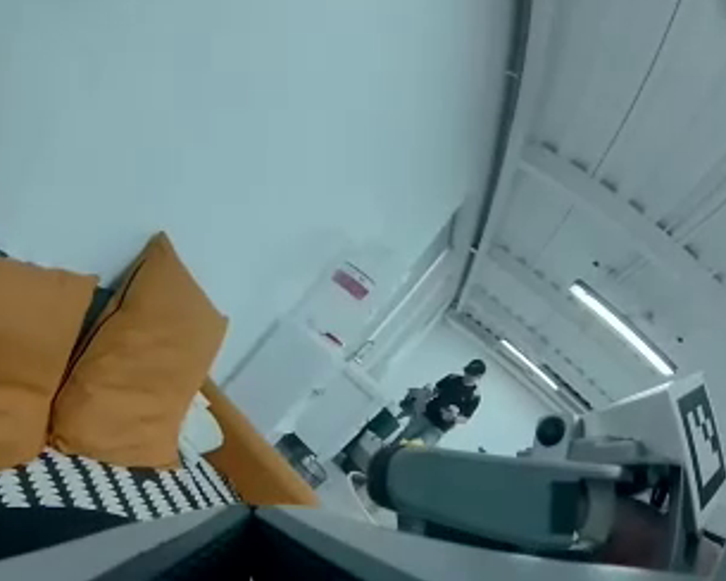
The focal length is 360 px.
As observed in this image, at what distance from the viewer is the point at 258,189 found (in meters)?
0.95

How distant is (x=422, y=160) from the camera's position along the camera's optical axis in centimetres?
178.7

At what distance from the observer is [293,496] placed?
2.807 feet

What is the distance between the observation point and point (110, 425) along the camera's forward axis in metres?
0.57

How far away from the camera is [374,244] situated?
1589mm

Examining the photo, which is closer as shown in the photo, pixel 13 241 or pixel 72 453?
pixel 13 241

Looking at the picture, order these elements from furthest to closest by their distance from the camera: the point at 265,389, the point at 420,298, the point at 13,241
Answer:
the point at 420,298 → the point at 265,389 → the point at 13,241

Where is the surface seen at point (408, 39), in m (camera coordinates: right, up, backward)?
(0.189, 0.818, -1.118)

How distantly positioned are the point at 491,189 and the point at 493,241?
46.89 inches

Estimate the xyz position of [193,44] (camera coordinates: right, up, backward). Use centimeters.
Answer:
(-28.1, 47.7, -56.5)

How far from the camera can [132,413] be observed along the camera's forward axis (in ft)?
2.06

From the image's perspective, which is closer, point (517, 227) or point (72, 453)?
point (72, 453)

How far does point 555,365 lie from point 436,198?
4068 millimetres

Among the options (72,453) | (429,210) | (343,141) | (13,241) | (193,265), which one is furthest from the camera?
(429,210)

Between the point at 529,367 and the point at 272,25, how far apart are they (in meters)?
5.93

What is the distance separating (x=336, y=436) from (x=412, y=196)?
5.050ft

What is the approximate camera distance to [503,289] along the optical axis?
4.93m

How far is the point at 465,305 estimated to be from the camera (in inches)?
231.56

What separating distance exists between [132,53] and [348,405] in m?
2.20

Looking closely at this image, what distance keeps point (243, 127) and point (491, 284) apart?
4.75 meters

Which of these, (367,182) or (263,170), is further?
(367,182)

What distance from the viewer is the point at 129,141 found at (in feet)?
1.84

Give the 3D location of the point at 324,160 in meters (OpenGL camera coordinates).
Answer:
(-0.108, 0.416, -1.140)
